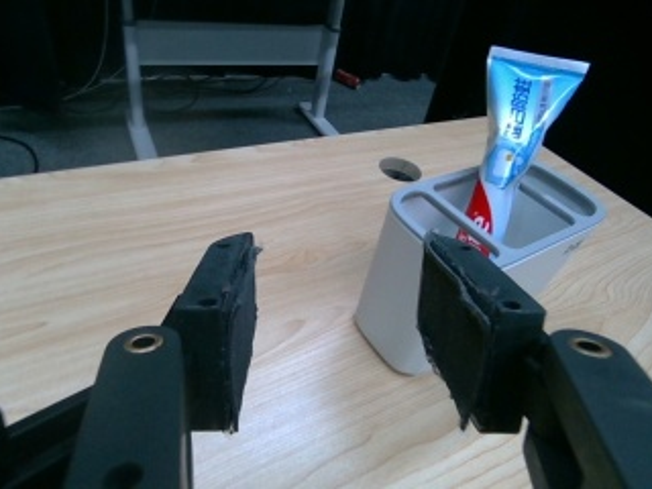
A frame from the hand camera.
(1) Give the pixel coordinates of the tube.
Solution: column 516, row 127
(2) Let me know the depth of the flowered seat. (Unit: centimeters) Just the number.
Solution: No flowered seat in this image.
